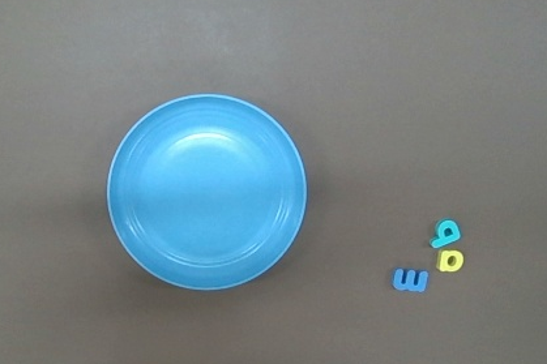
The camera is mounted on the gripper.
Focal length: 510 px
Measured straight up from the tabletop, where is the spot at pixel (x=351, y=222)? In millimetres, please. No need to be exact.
0mm
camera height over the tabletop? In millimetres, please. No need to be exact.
519mm
